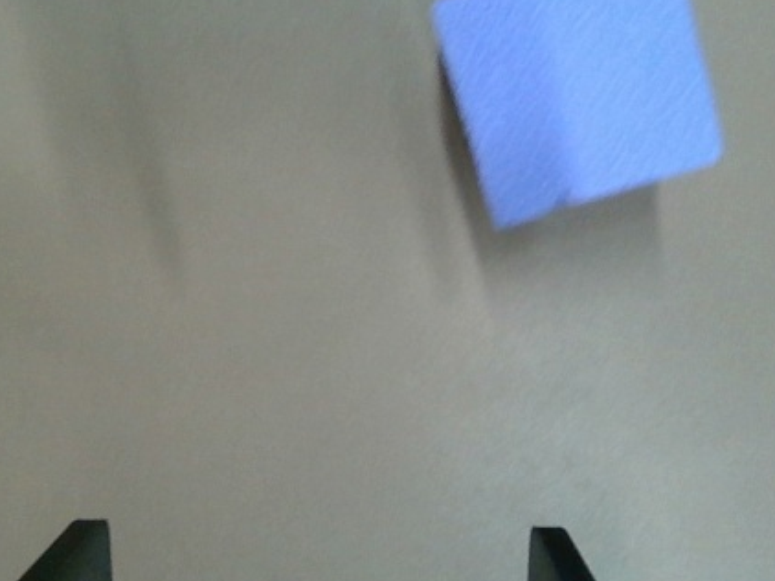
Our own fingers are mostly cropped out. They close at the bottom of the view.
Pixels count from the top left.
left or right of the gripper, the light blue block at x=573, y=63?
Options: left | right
right
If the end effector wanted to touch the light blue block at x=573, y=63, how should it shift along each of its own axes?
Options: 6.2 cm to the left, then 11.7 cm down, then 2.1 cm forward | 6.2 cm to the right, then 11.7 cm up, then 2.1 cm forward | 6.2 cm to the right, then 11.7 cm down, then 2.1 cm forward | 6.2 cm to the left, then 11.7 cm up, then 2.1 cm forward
6.2 cm to the right, then 11.7 cm up, then 2.1 cm forward
